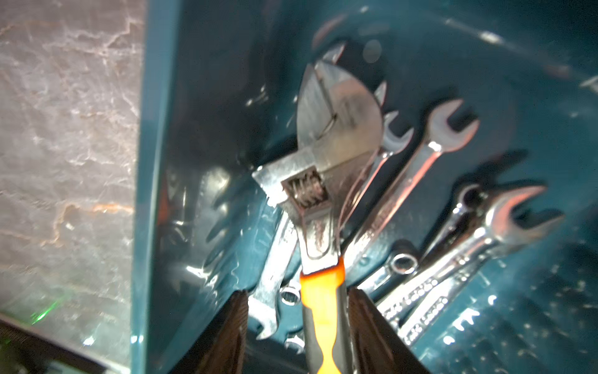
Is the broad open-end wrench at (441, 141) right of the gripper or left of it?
Right.
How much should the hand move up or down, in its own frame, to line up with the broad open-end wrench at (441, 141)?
Up 0.063 m.
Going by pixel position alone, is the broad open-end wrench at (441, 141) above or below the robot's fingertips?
Above.
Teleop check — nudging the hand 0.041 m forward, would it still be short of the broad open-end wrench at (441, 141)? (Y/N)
N.
